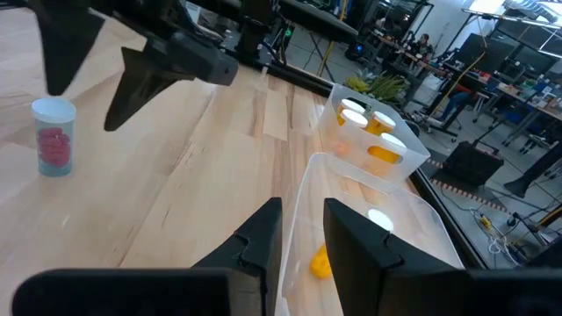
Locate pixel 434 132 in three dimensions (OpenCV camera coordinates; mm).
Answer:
(2518, -448, 4586)

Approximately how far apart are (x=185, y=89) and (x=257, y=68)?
0.924ft

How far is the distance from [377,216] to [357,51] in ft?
17.84

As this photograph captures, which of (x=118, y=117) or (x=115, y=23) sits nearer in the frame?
(x=118, y=117)

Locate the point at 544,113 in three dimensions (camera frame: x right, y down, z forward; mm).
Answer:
(3750, -650, 3971)

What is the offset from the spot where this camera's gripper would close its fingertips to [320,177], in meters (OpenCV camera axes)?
(0.049, 0.008, 0.304)

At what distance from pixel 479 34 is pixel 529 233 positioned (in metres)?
2.80

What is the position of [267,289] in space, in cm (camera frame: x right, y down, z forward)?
(-0.3, 3.1, 6.9)

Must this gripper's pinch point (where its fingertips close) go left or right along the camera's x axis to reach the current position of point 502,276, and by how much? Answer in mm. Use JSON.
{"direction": "right", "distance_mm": 17}

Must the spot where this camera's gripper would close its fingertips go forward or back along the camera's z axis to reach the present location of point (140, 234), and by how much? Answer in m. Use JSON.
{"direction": "forward", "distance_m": 0.121}

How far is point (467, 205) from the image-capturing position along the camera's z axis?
3.00m

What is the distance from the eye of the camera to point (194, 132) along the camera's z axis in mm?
376

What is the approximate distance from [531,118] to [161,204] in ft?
17.59

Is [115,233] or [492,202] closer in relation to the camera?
[115,233]

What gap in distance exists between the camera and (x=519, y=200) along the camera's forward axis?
3.65 m

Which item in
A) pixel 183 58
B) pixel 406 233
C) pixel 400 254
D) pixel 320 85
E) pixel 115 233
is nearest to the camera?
pixel 400 254

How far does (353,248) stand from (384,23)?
5.47 metres

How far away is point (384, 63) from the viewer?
485.6 centimetres

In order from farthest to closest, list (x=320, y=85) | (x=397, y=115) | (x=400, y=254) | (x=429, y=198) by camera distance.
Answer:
(x=320, y=85) → (x=397, y=115) → (x=429, y=198) → (x=400, y=254)

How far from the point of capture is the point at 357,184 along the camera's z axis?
1.448ft

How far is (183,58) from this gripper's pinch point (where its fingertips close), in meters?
0.13

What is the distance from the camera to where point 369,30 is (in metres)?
4.85

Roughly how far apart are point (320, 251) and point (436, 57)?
17.088ft

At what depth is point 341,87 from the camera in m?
0.56

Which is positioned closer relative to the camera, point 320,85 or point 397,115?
point 397,115

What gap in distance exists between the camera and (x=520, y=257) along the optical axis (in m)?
2.53

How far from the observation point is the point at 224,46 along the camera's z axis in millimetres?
675
